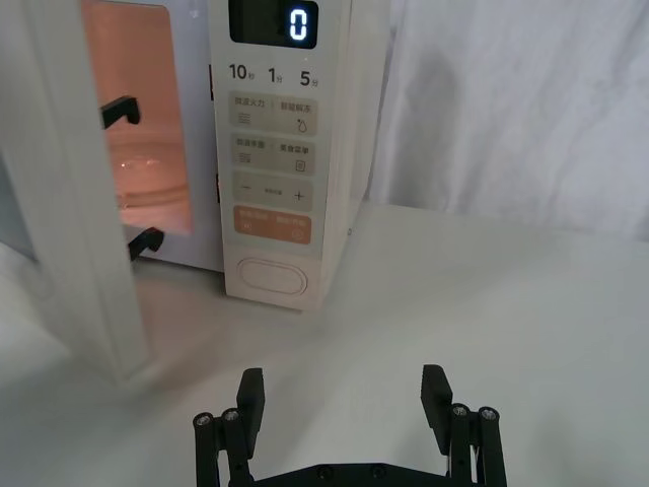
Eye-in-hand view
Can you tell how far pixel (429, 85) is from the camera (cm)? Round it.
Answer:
It's 54 centimetres away.
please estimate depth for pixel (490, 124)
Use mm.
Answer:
I'd say 545 millimetres.
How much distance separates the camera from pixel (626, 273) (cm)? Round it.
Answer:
Roughly 44 centimetres.
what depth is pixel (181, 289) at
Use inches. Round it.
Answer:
Pixel (181, 289) sits about 14 inches away.
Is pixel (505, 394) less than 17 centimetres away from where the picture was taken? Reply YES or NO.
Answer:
NO.
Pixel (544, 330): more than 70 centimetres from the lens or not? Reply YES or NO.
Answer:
NO.
